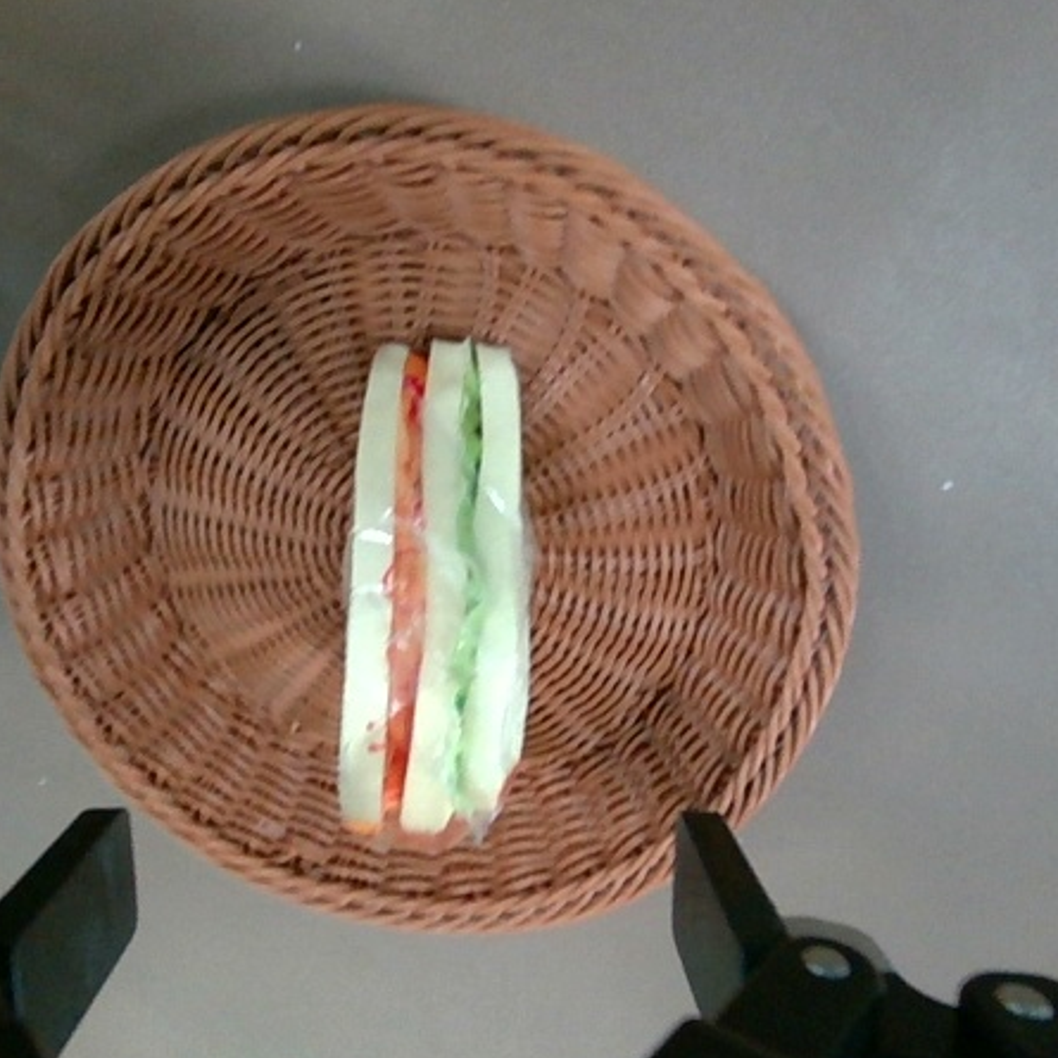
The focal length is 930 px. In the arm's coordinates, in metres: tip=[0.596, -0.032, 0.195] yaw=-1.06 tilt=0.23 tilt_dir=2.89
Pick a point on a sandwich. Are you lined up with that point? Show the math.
Sandwich: pixel (431, 624)
Spot straight below the gripper: (496, 584)
Error right in the picture ≈ -0.017 m
Error up in the picture ≈ -0.008 m
Picture right, in the arm's axes = (cos(yaw), sin(yaw)) = (cos(-1.06), sin(-1.06)) = (0.489, -0.872)
Picture up, in the arm's axes = (-sin(yaw), cos(yaw)) = (0.872, 0.489)
Move = error right × picture right + error up × picture up = -0.017 × (0.489, -0.872) + (-0.008) × (0.872, 0.489) = (-0.015, 0.011) m
Goal = tip + move = (0.596, -0.032) + (-0.015, 0.011) = (0.581, -0.021) m
Distance to move = √((-0.015)² + 0.011²) = 0.019 m
Lined up (within 0.02 m)? 0.019 < 0.02, so yes
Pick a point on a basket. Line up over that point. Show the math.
Basket: pixel (167, 422)
Spot straight below the gripper: (496, 584)
Error right in the picture ≈ -0.134 m
Error up in the picture ≈ 0.029 m
Picture right, in the arm's axes = (cos(yaw), sin(yaw)) = (cos(-1.06), sin(-1.06)) = (0.489, -0.872)
Picture up, in the arm's axes = (-sin(yaw), cos(yaw)) = (0.872, 0.489)
Move = error right × picture right + error up × picture up = -0.134 × (0.489, -0.872) + 0.029 × (0.872, 0.489) = (-0.040, 0.131) m
Goal = tip + move = (0.596, -0.032) + (-0.040, 0.131) = (0.556, 0.099) m
Distance to move = √((-0.040)² + 0.131²) = 0.137 m
Lined up before moving (within 0.02 m)? 0.137 ≥ 0.02, so no
